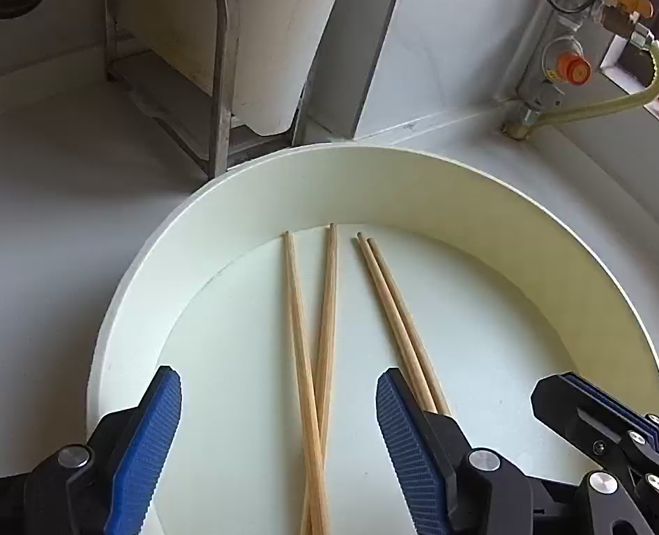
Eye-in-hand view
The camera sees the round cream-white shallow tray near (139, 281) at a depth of 15.1 centimetres.
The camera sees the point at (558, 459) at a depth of 20.6 centimetres.
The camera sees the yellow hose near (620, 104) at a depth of 35.6 centimetres.
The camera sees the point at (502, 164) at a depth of 43.0 centimetres.
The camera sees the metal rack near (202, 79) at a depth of 25.2 centimetres.
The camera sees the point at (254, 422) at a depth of 18.2 centimetres.
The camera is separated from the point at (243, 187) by 20.4 centimetres.
